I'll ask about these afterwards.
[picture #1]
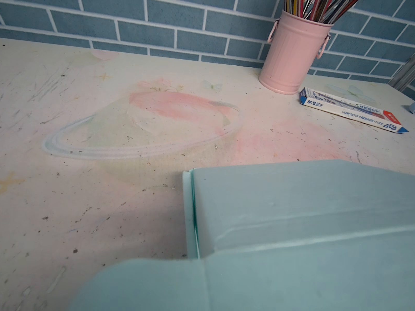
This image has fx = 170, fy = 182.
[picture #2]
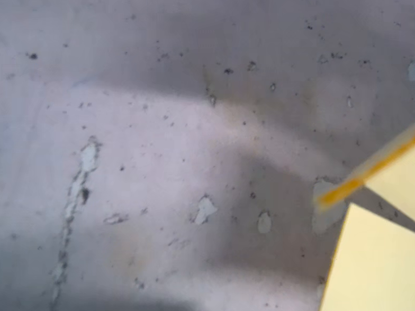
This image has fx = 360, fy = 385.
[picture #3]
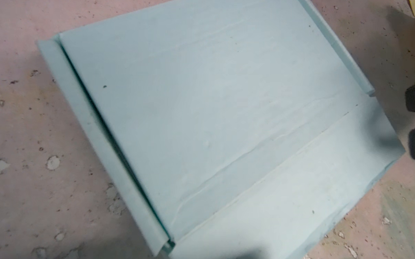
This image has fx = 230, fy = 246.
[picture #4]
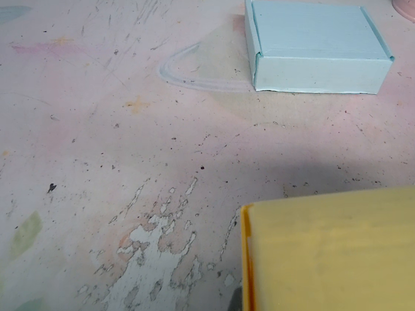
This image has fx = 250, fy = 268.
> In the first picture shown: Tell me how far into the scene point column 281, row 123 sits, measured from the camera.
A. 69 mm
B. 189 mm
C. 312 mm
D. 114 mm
C.
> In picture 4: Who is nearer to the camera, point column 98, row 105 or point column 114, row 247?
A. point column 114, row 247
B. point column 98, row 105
A.
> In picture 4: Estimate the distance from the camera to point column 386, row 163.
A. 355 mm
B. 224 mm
B.
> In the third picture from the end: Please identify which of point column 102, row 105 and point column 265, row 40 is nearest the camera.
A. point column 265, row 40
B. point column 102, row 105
B.
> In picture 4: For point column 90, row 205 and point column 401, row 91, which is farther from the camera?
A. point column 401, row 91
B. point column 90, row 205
A.
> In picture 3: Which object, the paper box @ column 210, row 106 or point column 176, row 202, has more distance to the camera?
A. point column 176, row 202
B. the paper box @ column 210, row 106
B.
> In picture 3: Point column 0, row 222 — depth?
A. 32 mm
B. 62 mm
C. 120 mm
C.
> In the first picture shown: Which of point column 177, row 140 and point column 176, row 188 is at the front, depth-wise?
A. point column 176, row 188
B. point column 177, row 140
A.
